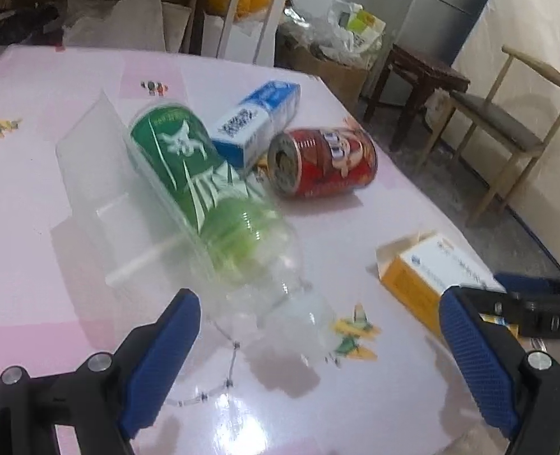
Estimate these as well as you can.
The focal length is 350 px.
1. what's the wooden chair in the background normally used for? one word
Sitting
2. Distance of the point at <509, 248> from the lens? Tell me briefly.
It's 122.5 centimeters away.
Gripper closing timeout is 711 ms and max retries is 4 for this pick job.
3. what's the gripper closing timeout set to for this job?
The gripper closing timeout is set to 711 ms.
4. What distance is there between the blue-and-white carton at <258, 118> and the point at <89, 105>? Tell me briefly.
Close to 22.1 centimeters.
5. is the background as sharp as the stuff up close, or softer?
The background looks softer and blurrier than the nearer items.
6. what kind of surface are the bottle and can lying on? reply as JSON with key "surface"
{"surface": "table"}
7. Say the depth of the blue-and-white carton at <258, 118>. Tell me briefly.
34.9 centimeters.
